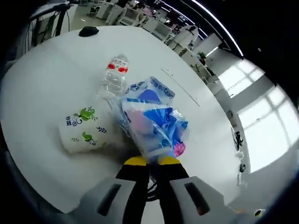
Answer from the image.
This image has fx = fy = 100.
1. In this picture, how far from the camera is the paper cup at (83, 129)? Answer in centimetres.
about 9.7 centimetres
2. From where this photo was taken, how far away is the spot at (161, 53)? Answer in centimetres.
about 58.2 centimetres
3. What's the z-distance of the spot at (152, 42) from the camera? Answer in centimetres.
about 61.9 centimetres
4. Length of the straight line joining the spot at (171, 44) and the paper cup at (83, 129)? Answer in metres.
about 2.840 metres
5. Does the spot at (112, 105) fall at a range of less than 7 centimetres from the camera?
nope
